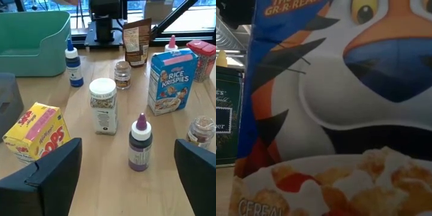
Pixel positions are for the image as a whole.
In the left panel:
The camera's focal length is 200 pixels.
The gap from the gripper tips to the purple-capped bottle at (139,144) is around 18.2 cm.
